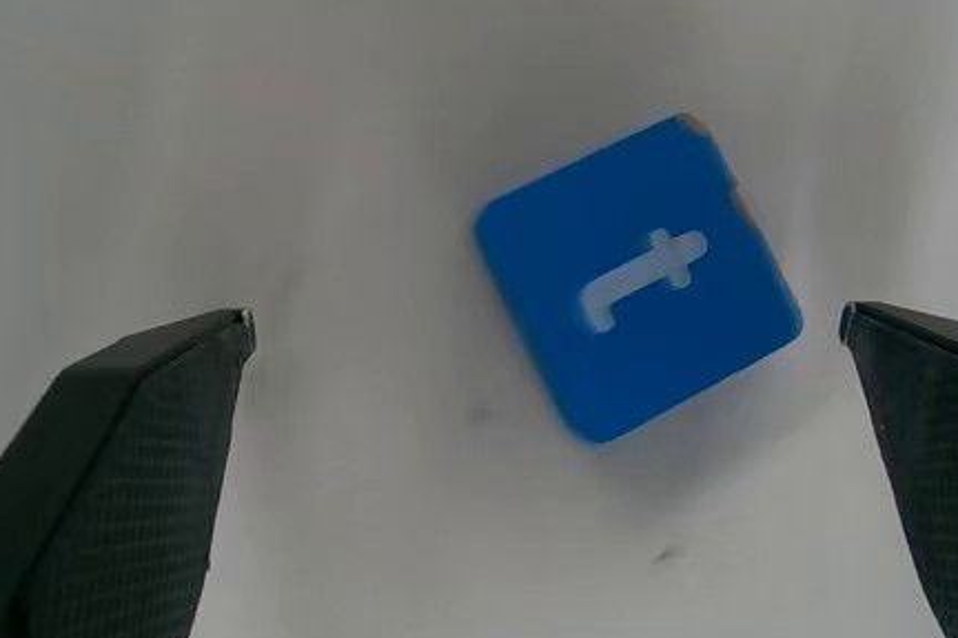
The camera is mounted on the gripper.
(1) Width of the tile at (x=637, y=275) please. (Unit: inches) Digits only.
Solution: 1.2
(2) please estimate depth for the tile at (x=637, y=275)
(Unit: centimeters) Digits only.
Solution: 10.5
